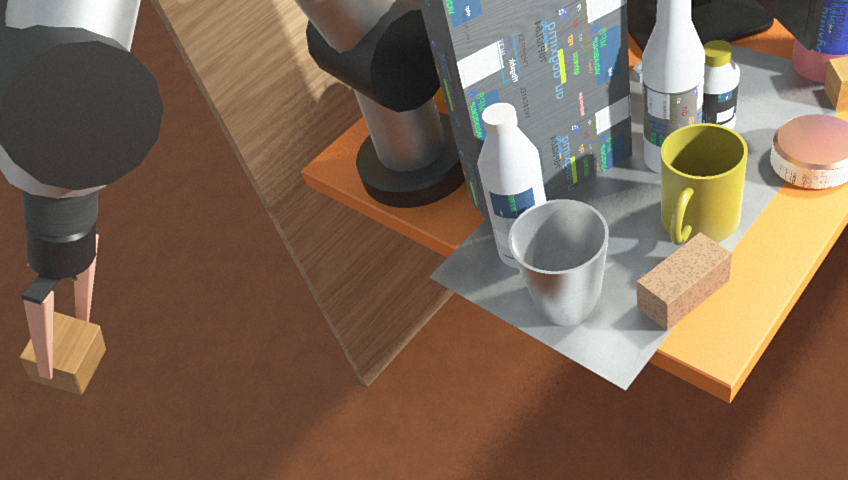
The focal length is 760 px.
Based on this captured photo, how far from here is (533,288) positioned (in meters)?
0.712

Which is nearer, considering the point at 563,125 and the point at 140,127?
the point at 140,127

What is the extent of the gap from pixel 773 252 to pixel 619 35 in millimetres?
263

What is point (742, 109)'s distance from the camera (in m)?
0.890

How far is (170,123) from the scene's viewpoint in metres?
2.355

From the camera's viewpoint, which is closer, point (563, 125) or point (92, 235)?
point (92, 235)

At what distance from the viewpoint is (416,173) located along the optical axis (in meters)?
0.893

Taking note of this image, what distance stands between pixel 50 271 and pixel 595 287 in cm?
48.0

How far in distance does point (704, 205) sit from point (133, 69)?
1.710ft

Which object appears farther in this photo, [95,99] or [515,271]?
[515,271]

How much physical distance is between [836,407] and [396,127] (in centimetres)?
96.1

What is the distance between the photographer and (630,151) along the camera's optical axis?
0.874 meters

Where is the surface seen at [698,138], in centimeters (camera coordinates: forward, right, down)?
(76.8, 27.7, -10.2)

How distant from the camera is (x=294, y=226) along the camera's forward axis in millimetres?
1218

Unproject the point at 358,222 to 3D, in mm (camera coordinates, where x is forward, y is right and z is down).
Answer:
(1332, -115, -31)

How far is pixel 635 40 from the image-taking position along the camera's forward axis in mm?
1013

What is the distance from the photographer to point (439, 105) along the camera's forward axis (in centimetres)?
102.6
